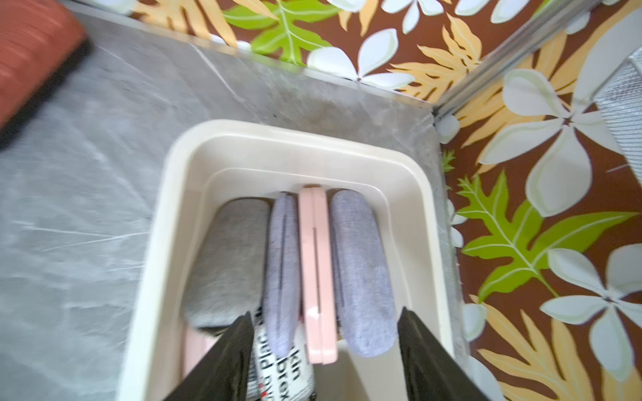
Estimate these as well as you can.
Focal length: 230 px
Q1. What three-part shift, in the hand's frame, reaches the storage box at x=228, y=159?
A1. 3.2 inches to the left / 1.1 inches up / 5.1 inches forward

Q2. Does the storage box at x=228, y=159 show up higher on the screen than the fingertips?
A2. yes

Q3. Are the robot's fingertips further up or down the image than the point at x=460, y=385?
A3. up

